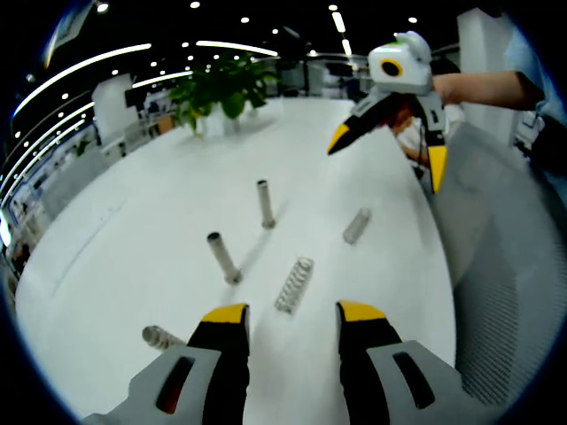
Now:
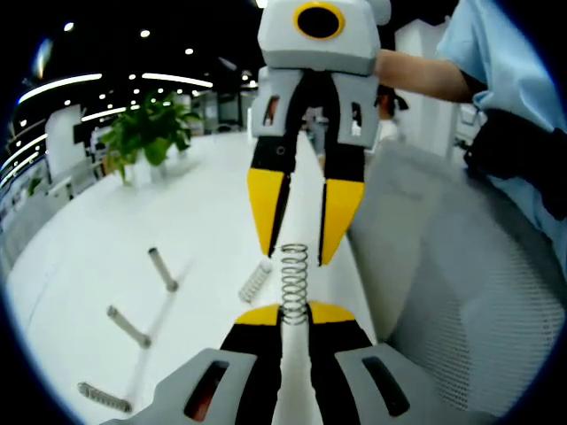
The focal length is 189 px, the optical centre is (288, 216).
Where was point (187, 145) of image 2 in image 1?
[263, 103]
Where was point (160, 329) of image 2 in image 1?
[254, 265]
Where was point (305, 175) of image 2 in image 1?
[383, 143]
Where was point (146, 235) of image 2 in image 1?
[230, 178]
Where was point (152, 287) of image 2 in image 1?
[243, 224]
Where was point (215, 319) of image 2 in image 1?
[317, 255]
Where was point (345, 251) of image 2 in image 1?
[427, 213]
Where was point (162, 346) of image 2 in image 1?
[255, 282]
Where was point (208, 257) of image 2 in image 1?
[304, 200]
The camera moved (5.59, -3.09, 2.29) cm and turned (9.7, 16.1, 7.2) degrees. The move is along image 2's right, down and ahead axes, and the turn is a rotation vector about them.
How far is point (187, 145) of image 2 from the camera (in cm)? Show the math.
Match in image 1: (263, 103)
Lens distortion: too large to triangulate
Estimated depth ≈ 54.8 cm
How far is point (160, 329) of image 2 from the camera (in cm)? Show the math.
Match in image 1: (254, 265)
Lens distortion: too large to triangulate
Estimated depth ≈ 13.1 cm
